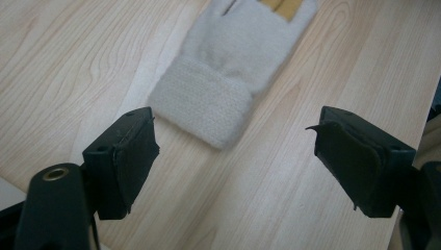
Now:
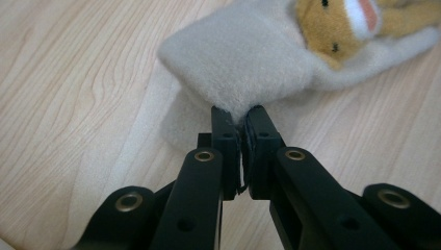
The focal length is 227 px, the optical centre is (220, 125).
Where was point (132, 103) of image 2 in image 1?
[124, 82]
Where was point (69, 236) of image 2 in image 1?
hidden
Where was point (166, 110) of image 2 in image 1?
[152, 89]
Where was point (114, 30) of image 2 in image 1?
[110, 25]
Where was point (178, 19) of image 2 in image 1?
[163, 19]
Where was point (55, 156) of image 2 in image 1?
[57, 122]
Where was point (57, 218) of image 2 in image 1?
hidden
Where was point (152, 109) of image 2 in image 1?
[140, 87]
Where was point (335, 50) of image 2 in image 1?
moved
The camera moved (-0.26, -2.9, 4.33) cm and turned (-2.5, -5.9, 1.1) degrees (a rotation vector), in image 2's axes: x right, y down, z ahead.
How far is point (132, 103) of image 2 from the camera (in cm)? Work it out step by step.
Match in image 1: (124, 82)
Lens distortion: small
With the camera's turn undone = (124, 82) rotated by (2.5, 5.9, -1.1) degrees = (149, 75)
Parallax in y = 75 - 103 = -28 px
Pixels from centre = 75 - 125 = -50 px
Depth = (focal length × move down - pixels from centre × move ahead) / parallax = (227 × (-2.9) - (-50) × 4.33) / (-28) = (-658.3 - (-216.5)) / (-28) = -441.8 / (-28) = 15.8 cm
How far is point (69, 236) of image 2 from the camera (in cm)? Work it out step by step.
Match in image 1: hidden, so can't triangulate
Estimated depth ≈ 13.5 cm
